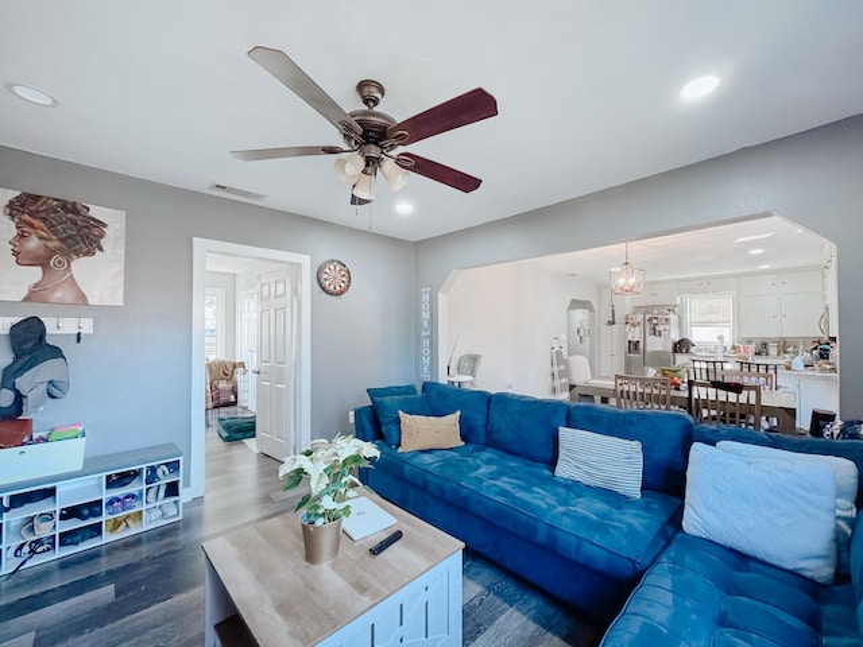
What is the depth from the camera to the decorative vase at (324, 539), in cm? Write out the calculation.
Edge pixels: (321, 524), (321, 564)
Physical size parallel to the image plane ≈ 15.8 cm
Size in pixels = 564 - 524 = 40 px
Focal length ≈ 360 px
Distance = focal length × physical size / size in pixels = 360 × 15.8 / 40 = 142.2 cm
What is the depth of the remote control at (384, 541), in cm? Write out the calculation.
Edge pixels: (370, 554), (402, 531)
Physical size parallel to the image plane ≈ 16.4 cm
Size in pixels = √((402 - 370)² + (554 - 531)²) = 39 px
Distance = focal length × physical size / size in pixels = 360 × 16.4 / 39 = 151.4 cm
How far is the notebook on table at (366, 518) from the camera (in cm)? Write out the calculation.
Edge pixels: (342, 521), (397, 521)
Physical size parallel to the image plane ≈ 25.7 cm
Size in pixels = 397 - 342 = 55 px
Distance = focal length × physical size / size in pixels = 360 × 25.7 / 55 = 168.2 cm
